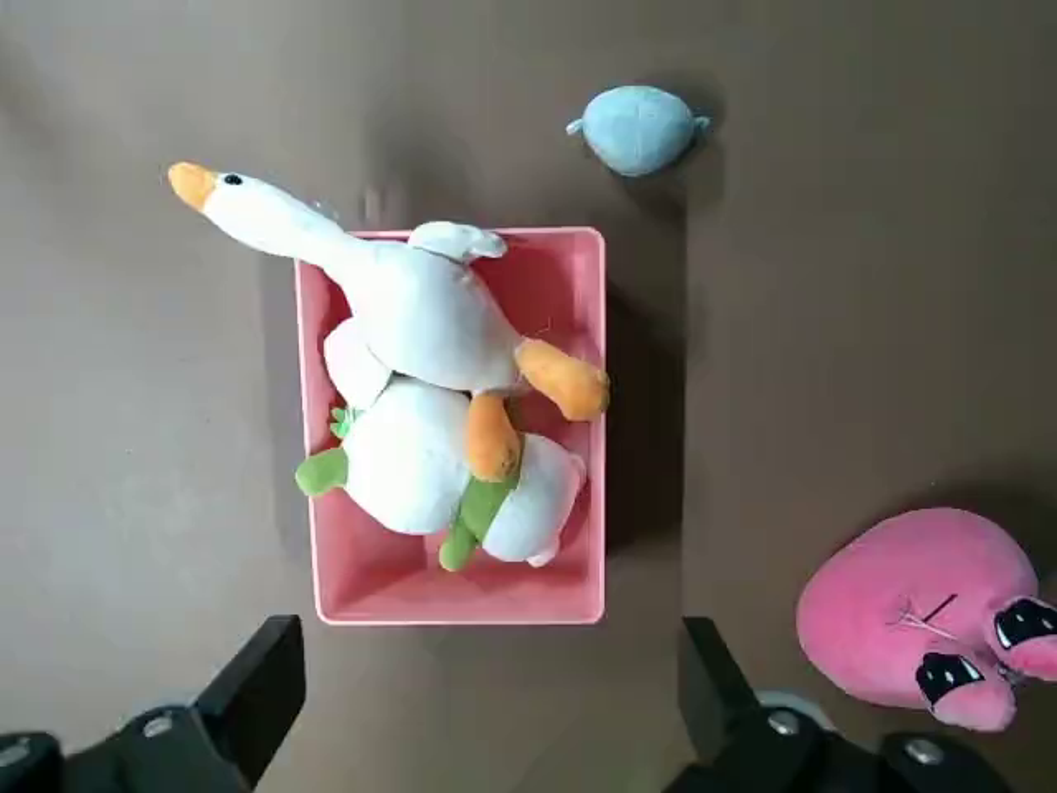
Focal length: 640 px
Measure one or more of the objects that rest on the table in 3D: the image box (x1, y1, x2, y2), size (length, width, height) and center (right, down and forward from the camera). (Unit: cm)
- blue plush toy: [566, 86, 710, 177]; [8.8, 7.5, 6.1]; [9.1, -22.5, 54.3] cm

